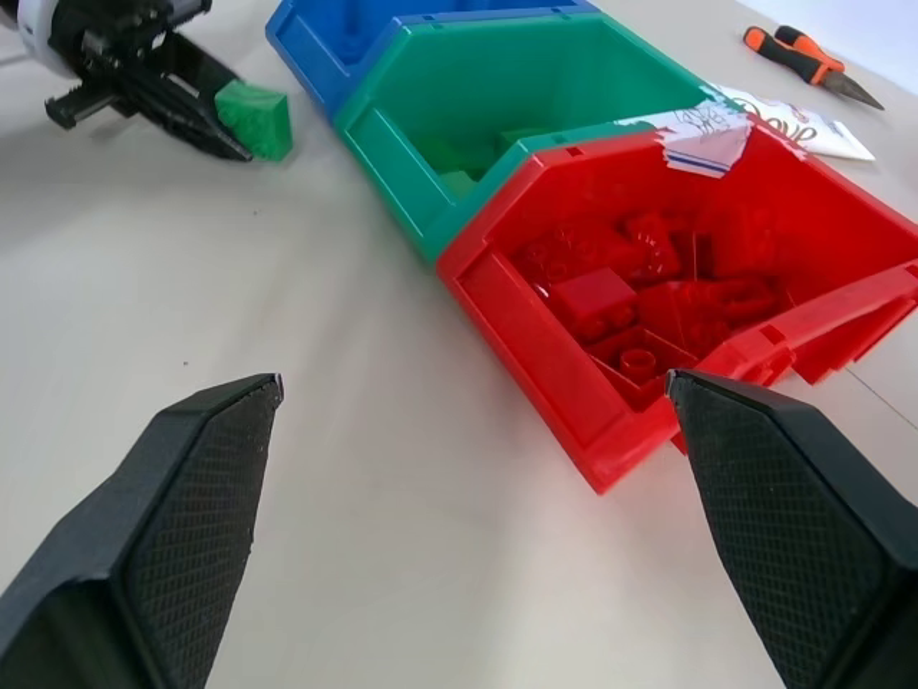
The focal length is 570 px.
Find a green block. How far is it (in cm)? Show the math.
Pixel: (256, 115)
Opposite edges: (237, 138), (282, 93)
Apparent span = √((282 - 237)² + (138 - 93)²) = 64 px
Physical span ≈ 3.4 cm
Distance from the camera = focal length · physical span / apparent span = 570 · 3.4 / 64 = 30.3 cm
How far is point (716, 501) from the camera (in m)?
0.087
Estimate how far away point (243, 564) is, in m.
0.084
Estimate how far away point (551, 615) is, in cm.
19.7
